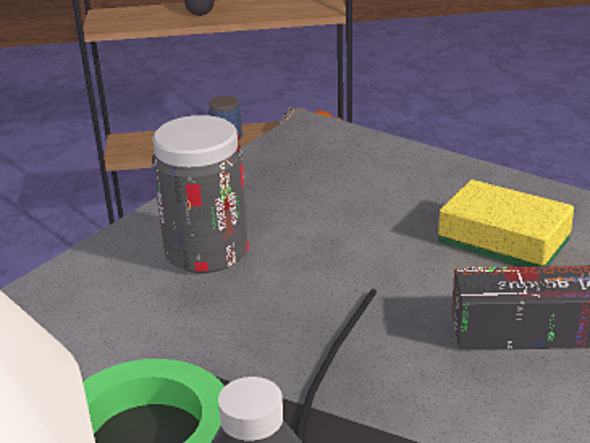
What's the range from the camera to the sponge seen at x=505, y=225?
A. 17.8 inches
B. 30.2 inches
B

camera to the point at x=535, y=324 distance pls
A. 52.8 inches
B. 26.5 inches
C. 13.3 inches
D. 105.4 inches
B

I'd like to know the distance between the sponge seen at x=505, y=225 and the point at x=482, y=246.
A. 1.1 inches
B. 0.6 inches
A

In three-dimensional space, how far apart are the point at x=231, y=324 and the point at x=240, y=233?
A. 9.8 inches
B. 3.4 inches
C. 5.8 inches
B

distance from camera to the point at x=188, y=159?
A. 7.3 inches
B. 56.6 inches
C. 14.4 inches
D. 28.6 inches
D

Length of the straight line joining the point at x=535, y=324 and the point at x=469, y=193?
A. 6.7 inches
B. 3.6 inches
A

